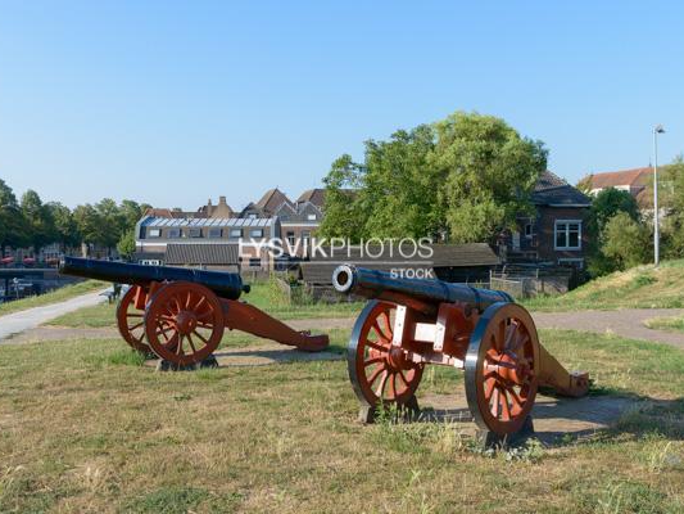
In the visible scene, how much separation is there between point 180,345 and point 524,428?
5609 millimetres

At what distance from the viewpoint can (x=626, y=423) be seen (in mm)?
6575

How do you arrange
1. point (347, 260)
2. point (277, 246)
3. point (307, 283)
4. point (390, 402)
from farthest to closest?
point (277, 246) > point (347, 260) > point (307, 283) > point (390, 402)

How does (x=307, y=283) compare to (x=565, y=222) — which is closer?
(x=307, y=283)

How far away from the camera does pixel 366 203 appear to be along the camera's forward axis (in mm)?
41710

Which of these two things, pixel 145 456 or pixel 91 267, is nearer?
pixel 145 456

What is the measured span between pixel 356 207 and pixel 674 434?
36.5 metres

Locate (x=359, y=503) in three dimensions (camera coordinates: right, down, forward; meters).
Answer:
(0.12, 1.63, 4.47)

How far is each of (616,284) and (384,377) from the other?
22716 millimetres

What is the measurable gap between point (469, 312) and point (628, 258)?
33284 mm

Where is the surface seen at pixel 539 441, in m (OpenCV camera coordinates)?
(1.77, 1.65, 6.03)

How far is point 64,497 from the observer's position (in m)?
4.64

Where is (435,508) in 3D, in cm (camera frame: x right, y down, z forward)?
(60, 162, 434)

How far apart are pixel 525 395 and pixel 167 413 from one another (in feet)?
12.2

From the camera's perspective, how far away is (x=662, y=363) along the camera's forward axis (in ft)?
33.3

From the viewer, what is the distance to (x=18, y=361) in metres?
11.2

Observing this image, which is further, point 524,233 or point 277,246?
point 277,246

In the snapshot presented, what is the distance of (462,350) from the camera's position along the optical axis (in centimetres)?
645

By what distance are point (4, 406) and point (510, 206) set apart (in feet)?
102

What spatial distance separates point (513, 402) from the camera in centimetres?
615

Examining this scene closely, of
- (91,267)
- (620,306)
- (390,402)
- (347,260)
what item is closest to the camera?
(390,402)

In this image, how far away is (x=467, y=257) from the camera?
33.5 meters

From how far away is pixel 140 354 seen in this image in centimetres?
1091
